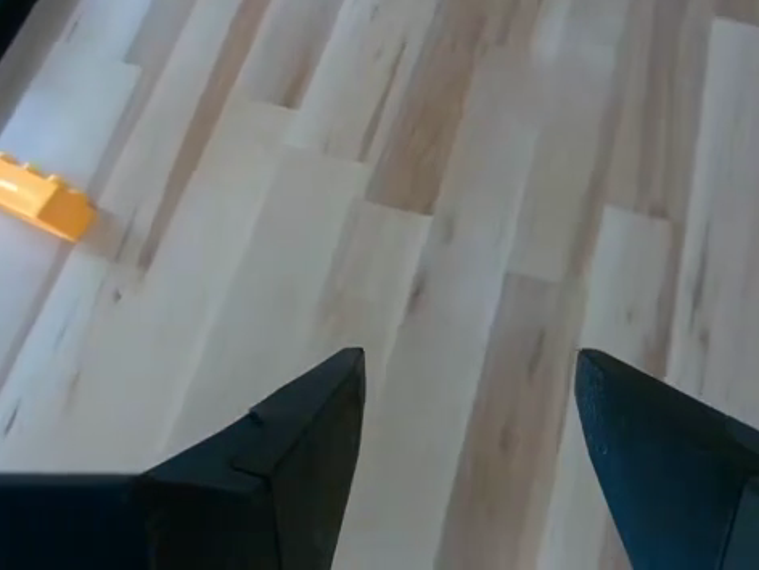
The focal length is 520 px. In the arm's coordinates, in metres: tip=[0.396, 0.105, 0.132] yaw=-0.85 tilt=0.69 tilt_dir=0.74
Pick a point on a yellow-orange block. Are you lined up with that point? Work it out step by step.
Yellow-orange block: at (32, 194)
Where the gripper would land if lowered vertically: (459, 428)
Gap right in the picture ≈ -0.204 m
Gap up in the picture ≈ 0.105 m
Picture right, in the arm's axes = (cos(yaw), sin(yaw)) = (cos(-0.85), sin(-0.85)) = (0.660, -0.751)
Picture up, in the arm's axes = (-sin(yaw), cos(yaw)) = (0.751, 0.660)
Move = gap right · picture right + gap up · picture up = -0.204 · (0.660, -0.751) + 0.105 · (0.751, 0.660) = (-0.056, 0.223) m
Target = tip + move = (0.396, 0.105) + (-0.056, 0.223) = (0.340, 0.328) m
Distance to move = √((-0.056)² + 0.223²) = 0.230 m
Lined up (within 0.02 m)? 0.230 ≥ 0.02, so no
